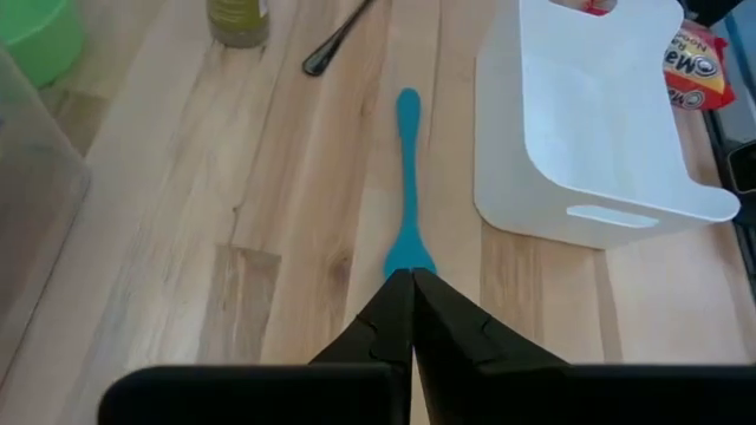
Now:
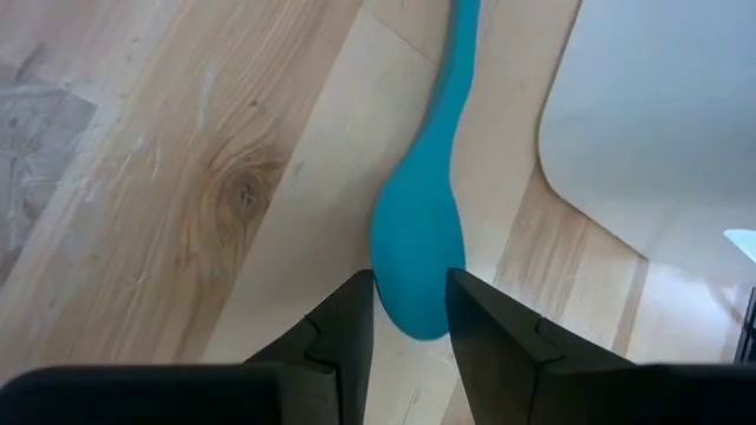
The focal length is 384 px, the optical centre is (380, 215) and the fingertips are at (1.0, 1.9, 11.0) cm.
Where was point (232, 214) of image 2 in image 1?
[336, 282]
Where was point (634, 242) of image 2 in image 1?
[581, 242]
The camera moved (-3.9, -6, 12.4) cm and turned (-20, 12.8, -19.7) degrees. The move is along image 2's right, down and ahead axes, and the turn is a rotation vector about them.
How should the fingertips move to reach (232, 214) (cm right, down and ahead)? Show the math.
In image 1: (336, 282)
Lens distortion: small
With the camera's turn undone = (336, 282) rotated by (20, -12.8, 19.7) degrees = (248, 113)
Parallax in y = 113 - 214 = -101 px
Pixels from centre = 113 - 215 = -102 px
Depth = (focal length × move down - pixels from centre × move ahead) / parallax = (384 × (-6) - (-102) × 12.4) / (-101) = (-2304 - (-1264.8)) / (-101) = -1039.2 / (-101) = 10.3 cm
Right of the camera = (x - centre x) × depth / focal length = (232 - 380) × 10.3 / 384 = -4.0 cm
Down from the camera = (y - centre y) × depth / focal length = (214 - 215) × 10.3 / 384 = 0.0 cm
Offset = (right, down, depth) - fingertips = (-4.0, 0.0, 10.3) - (1.0, 1.9, 11.0) = (-5.0, -1.9, -0.7) cm
Would closing now pinch that exact spot? no
